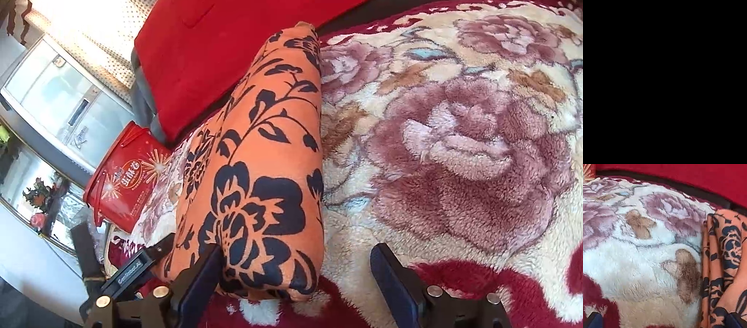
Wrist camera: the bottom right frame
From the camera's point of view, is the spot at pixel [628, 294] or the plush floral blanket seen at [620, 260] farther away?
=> the plush floral blanket seen at [620, 260]
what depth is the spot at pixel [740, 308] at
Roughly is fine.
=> approximately 105 mm
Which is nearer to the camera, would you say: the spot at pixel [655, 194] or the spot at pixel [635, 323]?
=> the spot at pixel [635, 323]
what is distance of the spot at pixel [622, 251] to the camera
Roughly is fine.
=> approximately 158 mm
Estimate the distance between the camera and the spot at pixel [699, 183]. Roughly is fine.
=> approximately 420 mm
